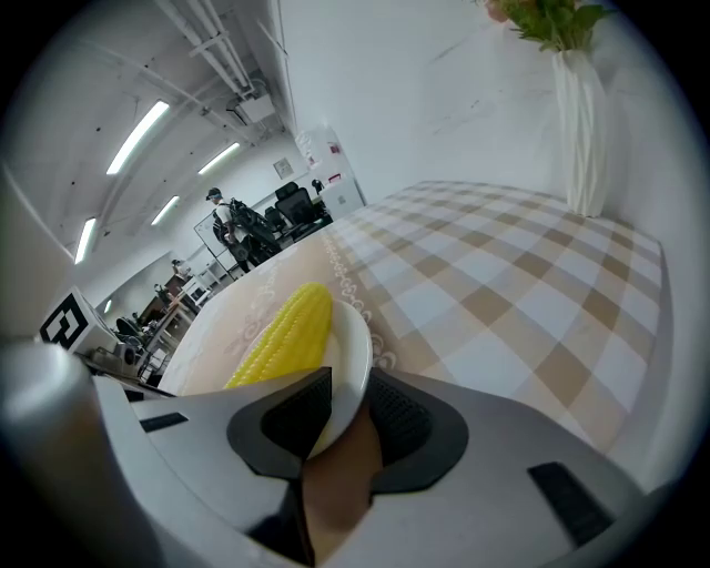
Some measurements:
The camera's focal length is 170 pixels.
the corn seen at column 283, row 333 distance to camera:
4.5 inches
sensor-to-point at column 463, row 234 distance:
7.3 inches
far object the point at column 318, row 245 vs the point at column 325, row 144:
The point at column 325, row 144
